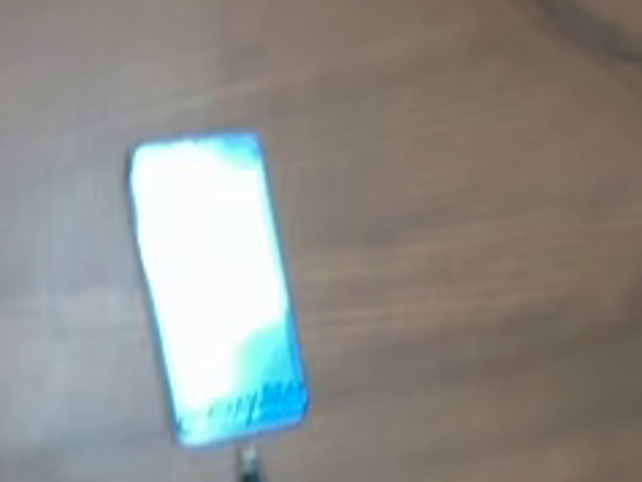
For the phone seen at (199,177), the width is 7.5 centimeters.
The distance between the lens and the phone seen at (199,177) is 48.0 centimeters.
